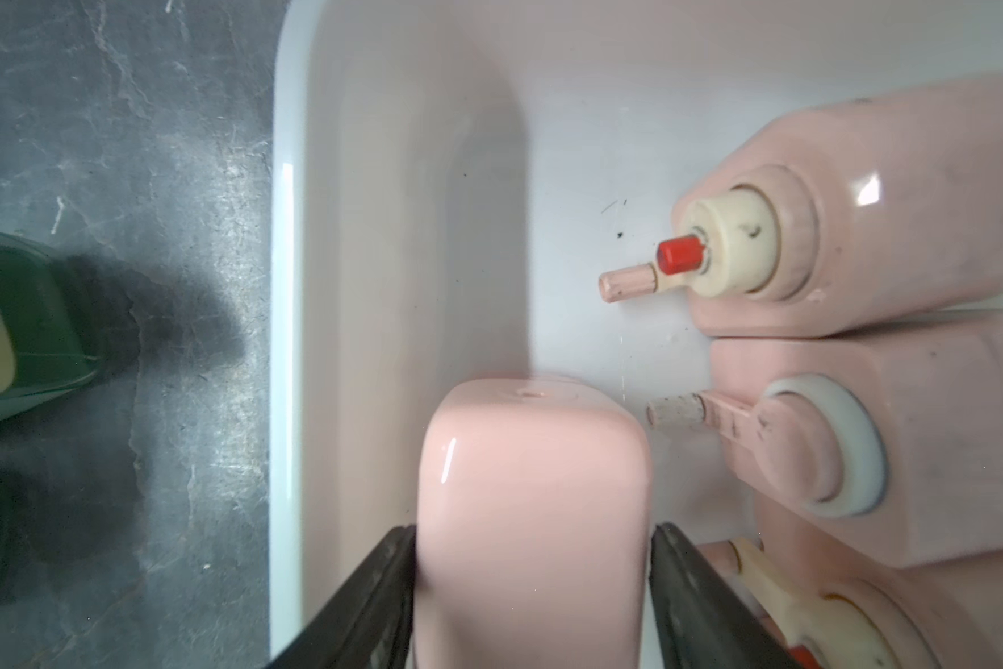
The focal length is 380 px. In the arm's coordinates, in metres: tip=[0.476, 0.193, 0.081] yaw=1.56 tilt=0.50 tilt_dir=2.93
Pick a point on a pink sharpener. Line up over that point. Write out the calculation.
Pink sharpener: pixel (531, 459)
Going straight down, the gripper lands at: (536, 543)
Gap right in the image ≈ -0.002 m
Gap up in the image ≈ 0.024 m
Image right, in the arm's axes = (cos(yaw), sin(yaw)) = (cos(1.56), sin(1.56)) = (0.011, 1.000)
Image up, in the arm's axes = (-sin(yaw), cos(yaw)) = (-1.000, 0.011)
Move = gap right · image right + gap up · image up = -0.002 · (0.011, 1.000) + 0.024 · (-1.000, 0.011) = (-0.024, -0.002) m
Goal = tip + move = (0.476, 0.193) + (-0.024, -0.002) = (0.452, 0.191) m
Distance to move = √((-0.024)² + (-0.002)²) = 0.024 m
Lined up already (within 0.02 m)? 0.024 ≥ 0.02, so no
